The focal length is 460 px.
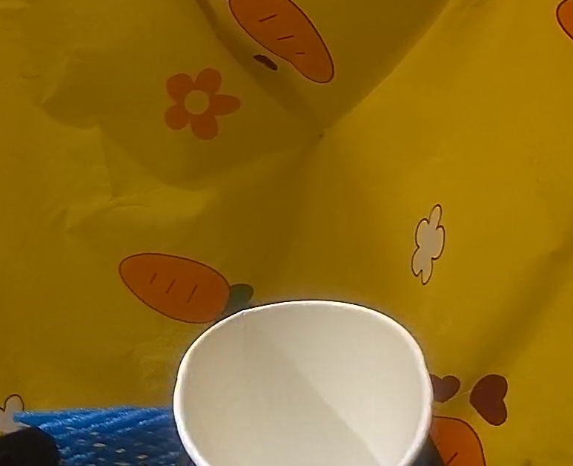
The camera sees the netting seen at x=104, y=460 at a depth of 13 cm.
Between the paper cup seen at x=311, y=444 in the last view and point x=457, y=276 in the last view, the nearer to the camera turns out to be the paper cup seen at x=311, y=444 in the last view.
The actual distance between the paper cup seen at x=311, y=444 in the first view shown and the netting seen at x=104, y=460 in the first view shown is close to 7 cm.
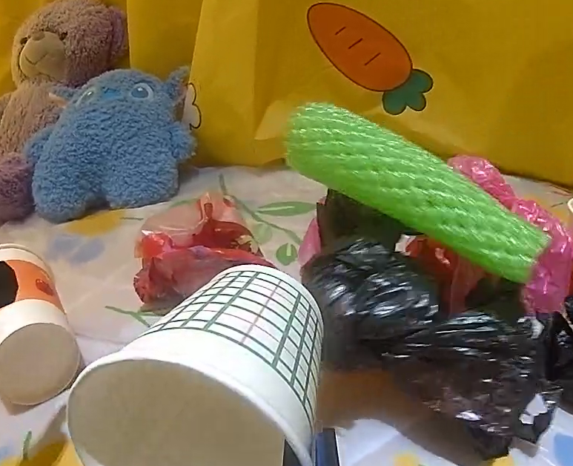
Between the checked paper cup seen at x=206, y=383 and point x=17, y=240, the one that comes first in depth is the checked paper cup seen at x=206, y=383.
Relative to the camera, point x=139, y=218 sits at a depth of 44 cm.
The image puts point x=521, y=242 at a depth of 16 cm.
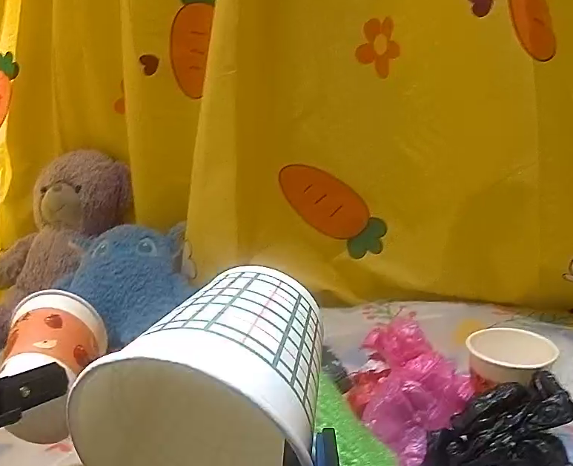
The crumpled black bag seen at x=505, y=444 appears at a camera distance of 24 cm.
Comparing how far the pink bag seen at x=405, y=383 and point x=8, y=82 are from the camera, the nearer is the pink bag seen at x=405, y=383.
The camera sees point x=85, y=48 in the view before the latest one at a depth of 55 cm.
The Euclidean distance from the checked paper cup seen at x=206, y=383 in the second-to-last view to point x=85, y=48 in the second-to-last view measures 60 cm.
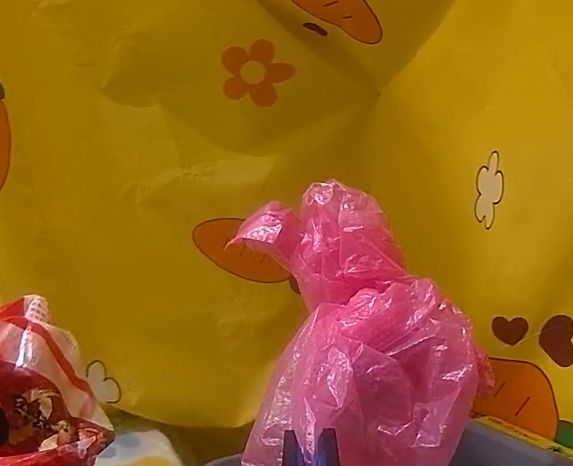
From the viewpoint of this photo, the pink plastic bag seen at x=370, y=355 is 12 cm away.
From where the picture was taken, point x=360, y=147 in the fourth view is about 56 cm away.
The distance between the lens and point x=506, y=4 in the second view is 37 cm.
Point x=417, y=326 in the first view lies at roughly 40 cm from the camera.
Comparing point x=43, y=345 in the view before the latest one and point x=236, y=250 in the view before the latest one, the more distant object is point x=236, y=250 in the view before the latest one.
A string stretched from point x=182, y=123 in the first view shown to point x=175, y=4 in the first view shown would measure 14 cm.
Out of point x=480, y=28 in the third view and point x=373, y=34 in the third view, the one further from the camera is point x=373, y=34 in the third view.
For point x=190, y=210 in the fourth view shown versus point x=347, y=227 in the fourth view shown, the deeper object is point x=190, y=210 in the fourth view shown.
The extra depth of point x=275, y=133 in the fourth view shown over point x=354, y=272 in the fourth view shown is 41 cm.
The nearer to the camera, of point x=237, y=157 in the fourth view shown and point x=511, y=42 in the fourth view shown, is point x=511, y=42 in the fourth view shown.
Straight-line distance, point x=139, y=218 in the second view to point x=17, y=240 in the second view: 13 cm.
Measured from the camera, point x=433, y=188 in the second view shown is 17 cm away.
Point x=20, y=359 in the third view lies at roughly 21 cm from the camera.
